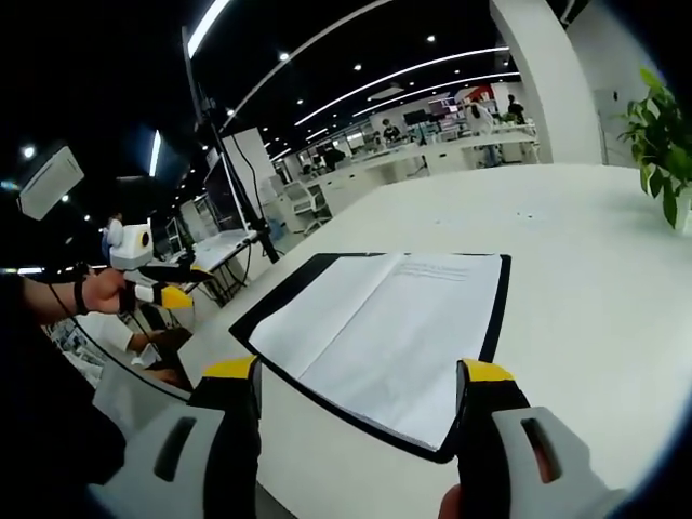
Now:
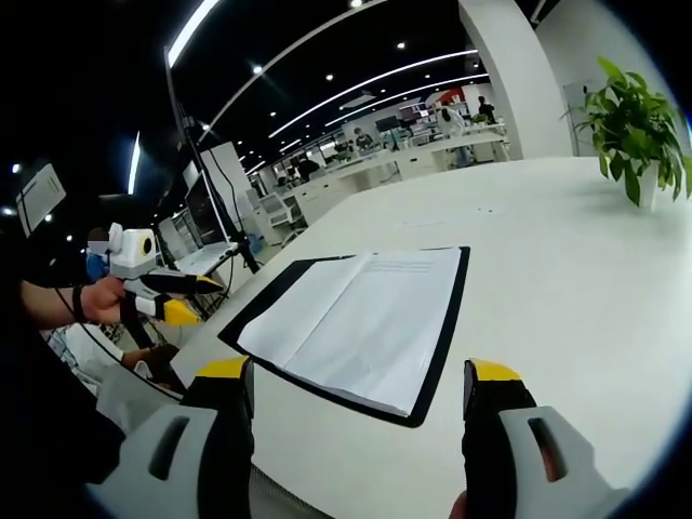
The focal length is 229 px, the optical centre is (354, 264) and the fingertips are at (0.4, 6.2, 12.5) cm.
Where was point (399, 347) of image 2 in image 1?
[432, 372]
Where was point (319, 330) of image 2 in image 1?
[341, 338]
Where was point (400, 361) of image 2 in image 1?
[433, 390]
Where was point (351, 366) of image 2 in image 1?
[377, 388]
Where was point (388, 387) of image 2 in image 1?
[418, 419]
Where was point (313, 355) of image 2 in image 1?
[333, 368]
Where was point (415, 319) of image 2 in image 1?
[451, 337]
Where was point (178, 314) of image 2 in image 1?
[177, 300]
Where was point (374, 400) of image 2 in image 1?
[400, 432]
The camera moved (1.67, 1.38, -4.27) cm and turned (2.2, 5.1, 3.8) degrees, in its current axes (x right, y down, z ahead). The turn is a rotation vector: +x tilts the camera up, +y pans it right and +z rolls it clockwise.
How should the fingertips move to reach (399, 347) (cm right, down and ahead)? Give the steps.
Match in image 1: (432, 372)
Lens distortion: too large to triangulate
Estimated depth ~ 24.9 cm
Right of the camera ~ 5.2 cm
Down from the camera ~ 9.6 cm
Offset = (right, down, depth) - fingertips = (5.2, 9.6, 24.9) - (0.4, 6.2, 12.5) = (4.8, 3.4, 12.4) cm
Would closing now pinch that exact spot? no
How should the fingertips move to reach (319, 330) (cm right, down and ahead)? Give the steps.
Match in image 1: (341, 338)
Lens distortion: small
Corrected for the turn = (341, 338) rotated by (-2.2, -5.1, -3.8) degrees = (325, 350)
Parallax in y = 350 - 330 = 20 px
Pixels from centre = 350 - 264 = 86 px
Depth = (focal length * move down - pixels from centre * move ahead) / parallax = (229 * 1.38 - 86 * (-4.27)) / 20 = (316.02 - (-367.22)) / 20 = 683.24 / 20 = 34.2 cm
Right of the camera ~ -5.5 cm
Down from the camera ~ 10.2 cm
Offset = (right, down, depth) - fingertips = (-5.5, 10.2, 34.2) - (0.4, 6.2, 12.5) = (-5.9, 4.0, 21.7) cm
Would closing now pinch that exact spot? no
